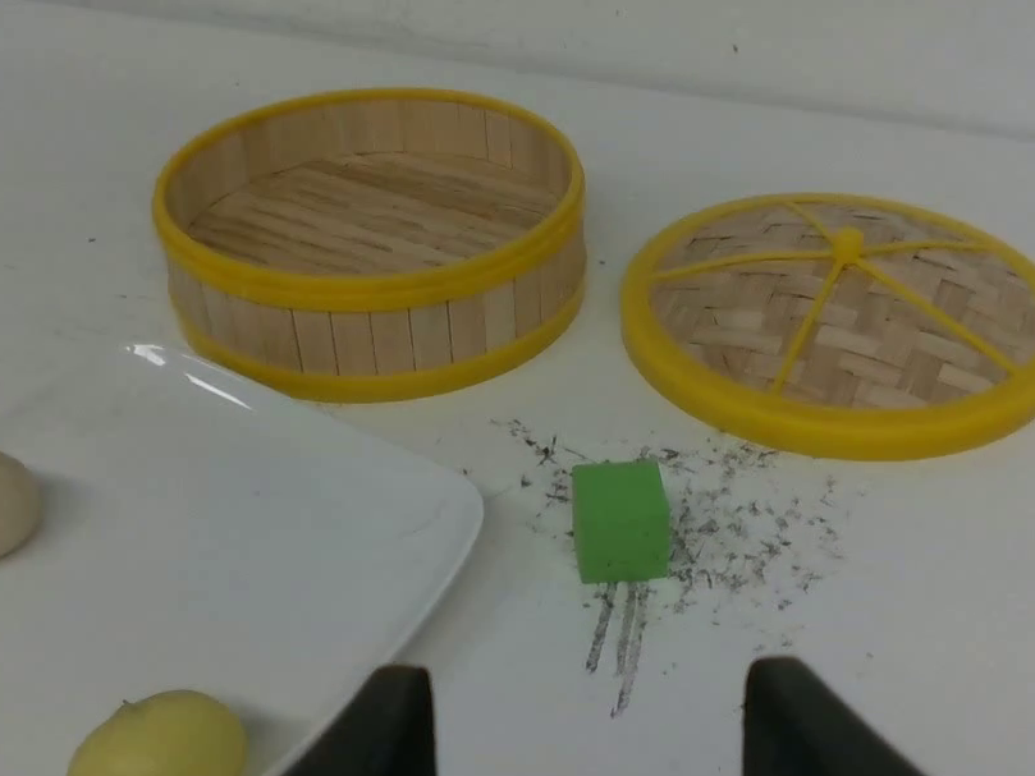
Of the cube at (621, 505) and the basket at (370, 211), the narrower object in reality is the cube.
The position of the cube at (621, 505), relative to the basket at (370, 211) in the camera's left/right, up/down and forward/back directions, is 4.9 inches to the right, 6.0 inches down and 7.7 inches back.
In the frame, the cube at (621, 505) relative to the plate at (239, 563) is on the right.
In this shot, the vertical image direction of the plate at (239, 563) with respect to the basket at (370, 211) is down.
